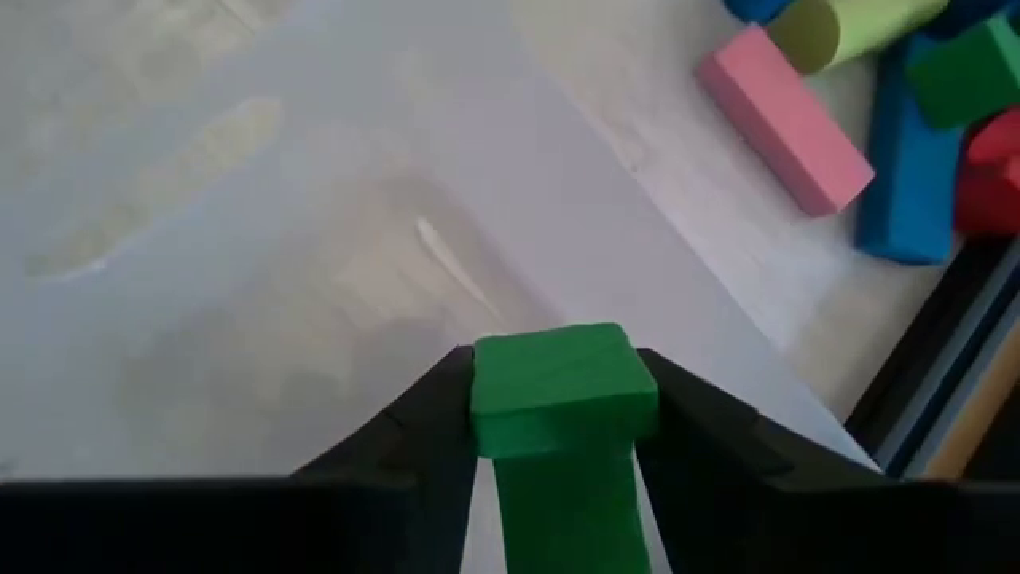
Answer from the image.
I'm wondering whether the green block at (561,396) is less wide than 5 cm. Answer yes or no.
Yes
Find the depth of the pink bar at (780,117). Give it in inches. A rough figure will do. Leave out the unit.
8
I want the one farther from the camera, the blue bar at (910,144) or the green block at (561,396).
blue bar
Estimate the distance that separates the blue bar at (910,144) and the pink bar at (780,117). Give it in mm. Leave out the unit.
59
